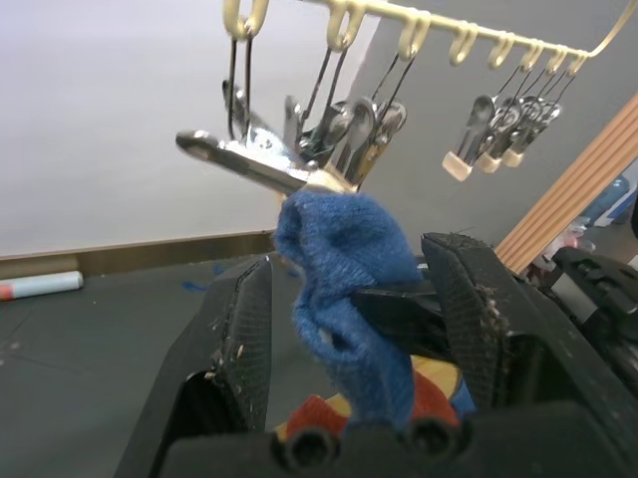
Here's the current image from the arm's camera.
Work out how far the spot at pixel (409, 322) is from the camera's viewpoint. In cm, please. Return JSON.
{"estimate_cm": 13}

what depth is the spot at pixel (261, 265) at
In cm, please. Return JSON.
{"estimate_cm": 10}

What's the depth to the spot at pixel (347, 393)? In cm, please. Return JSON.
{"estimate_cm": 14}

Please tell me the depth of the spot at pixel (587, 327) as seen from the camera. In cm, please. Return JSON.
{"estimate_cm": 12}

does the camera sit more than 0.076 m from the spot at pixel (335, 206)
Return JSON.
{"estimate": true}

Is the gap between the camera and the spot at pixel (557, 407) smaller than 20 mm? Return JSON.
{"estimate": false}

